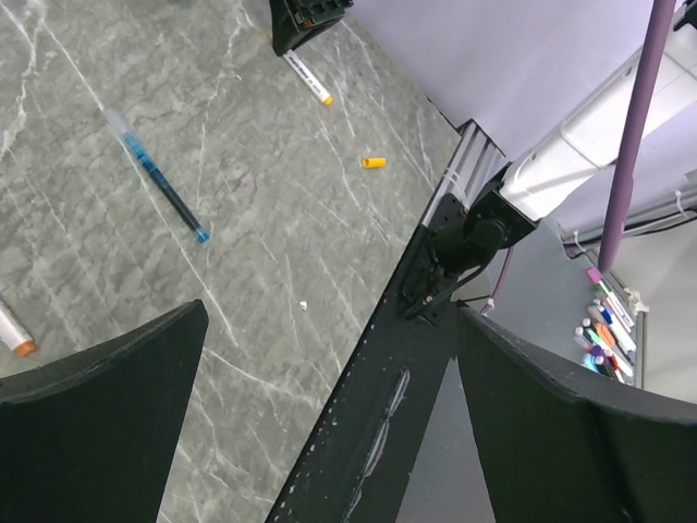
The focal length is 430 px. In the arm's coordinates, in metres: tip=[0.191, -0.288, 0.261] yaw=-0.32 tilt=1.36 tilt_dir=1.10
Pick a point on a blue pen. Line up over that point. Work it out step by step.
Blue pen: at (126, 135)
Where the gripper would land: (168, 393)
Error right in the picture ≈ -0.077 m
Error up in the picture ≈ 0.213 m
Picture right, in the arm's axes = (cos(yaw), sin(yaw)) = (cos(-0.32), sin(-0.32)) = (0.949, -0.315)
Picture up, in the arm's axes = (-sin(yaw), cos(yaw)) = (0.315, 0.949)
Move = error right × picture right + error up × picture up = -0.077 × (0.949, -0.315) + 0.213 × (0.315, 0.949) = (-0.006, 0.226) m
Goal = tip + move = (0.191, -0.288) + (-0.006, 0.226) = (0.185, -0.062) m
Distance to move = √((-0.006)² + 0.226²) = 0.226 m
Already lined up (within 0.02 m)? 0.226 ≥ 0.02, so no
